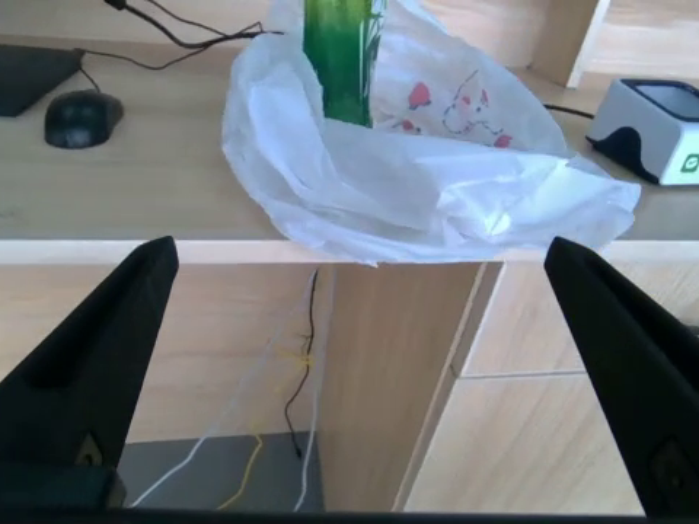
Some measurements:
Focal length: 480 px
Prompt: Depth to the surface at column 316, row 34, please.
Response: 352 mm

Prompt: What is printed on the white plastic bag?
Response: It has a pink and red cartoon-like drawing on it.

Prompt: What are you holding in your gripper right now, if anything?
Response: Nothing, it's empty

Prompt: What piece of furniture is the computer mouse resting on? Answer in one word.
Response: Desk

